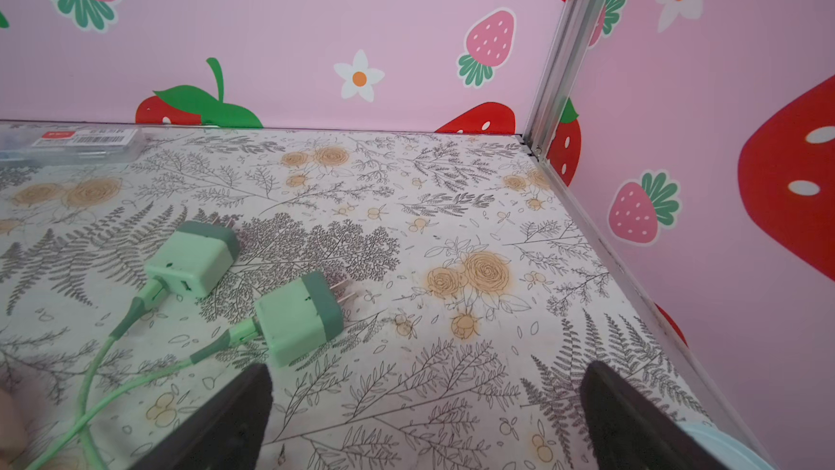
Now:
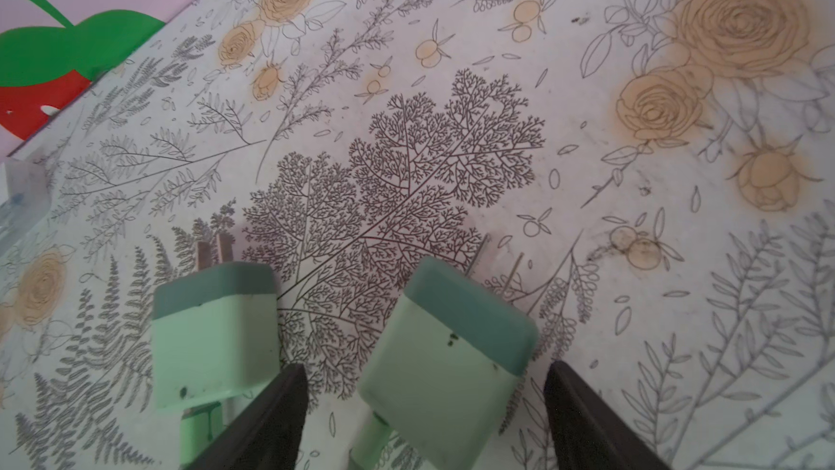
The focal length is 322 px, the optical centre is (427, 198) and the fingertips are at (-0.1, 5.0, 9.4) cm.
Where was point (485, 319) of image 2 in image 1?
[325, 299]
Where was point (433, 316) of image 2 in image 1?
[305, 289]
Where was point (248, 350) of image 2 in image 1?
[211, 269]
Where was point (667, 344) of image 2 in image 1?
[390, 366]
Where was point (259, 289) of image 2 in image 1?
[231, 251]
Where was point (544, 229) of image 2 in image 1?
[372, 300]
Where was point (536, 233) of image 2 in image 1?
[368, 300]
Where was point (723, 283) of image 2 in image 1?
[425, 353]
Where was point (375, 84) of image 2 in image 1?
[343, 210]
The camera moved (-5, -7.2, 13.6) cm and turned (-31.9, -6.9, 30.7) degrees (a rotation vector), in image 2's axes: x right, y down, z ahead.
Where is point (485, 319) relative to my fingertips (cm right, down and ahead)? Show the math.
In image 1: (325, 299)
Lens distortion: small
Corrected for the turn = (325, 299) rotated by (31.9, 6.9, -30.7) degrees = (384, 149)
Disparity in y = 149 - 319 = -170 px
Pixels from centre = 149 - 198 = -49 px
Depth = (focal length * move down - pixels from centre * move ahead) / disparity = (322 * (-7.2) - (-49) * 13.6) / (-170) = (-2318.4 - (-666.4)) / (-170) = -1652 / (-170) = 9.7 cm
Right of the camera ~ 1.8 cm
Down from the camera ~ 3.4 cm
Offset = (right, down, depth) - fingertips = (1.8, 3.4, 9.7) - (-0.1, 5.0, 9.4) = (1.9, -1.6, 0.3) cm
If I closed now, would that point be between the fingertips? maybe
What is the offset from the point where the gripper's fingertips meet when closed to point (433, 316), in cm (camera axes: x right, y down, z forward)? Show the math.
In image 1: (305, 289)
Lens distortion: small
Corrected for the turn = (305, 289) rotated by (31.9, 6.9, -30.7) degrees = (363, 150)
Disparity in y = 150 - 316 = -166 px
Pixels from centre = 150 - 198 = -48 px
Depth = (focal length * move down - pixels from centre * move ahead) / disparity = (322 * (-7.2) - (-48) * 13.6) / (-166) = (-2318.4 - (-652.8)) / (-166) = -1665.6 / (-166) = 10.0 cm
Right of the camera ~ 0.2 cm
Down from the camera ~ 3.5 cm
Offset = (right, down, depth) - fingertips = (0.2, 3.5, 10.0) - (-0.1, 5.0, 9.4) = (0.3, -1.5, 0.6) cm
If I closed now, would that point be between the fingertips? maybe
